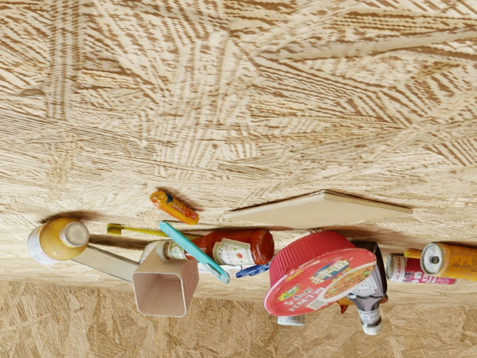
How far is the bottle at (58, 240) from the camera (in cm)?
104.7
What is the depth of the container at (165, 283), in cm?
116.9
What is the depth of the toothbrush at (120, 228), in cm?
112.8
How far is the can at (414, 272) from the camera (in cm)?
129.9
